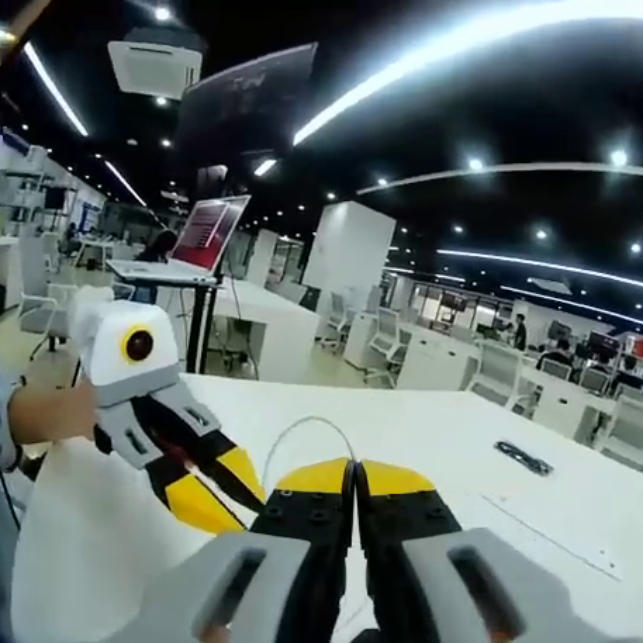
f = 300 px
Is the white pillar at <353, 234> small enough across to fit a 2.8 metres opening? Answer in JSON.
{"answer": true}
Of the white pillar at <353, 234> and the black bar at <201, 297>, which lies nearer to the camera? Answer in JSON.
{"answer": "black bar"}
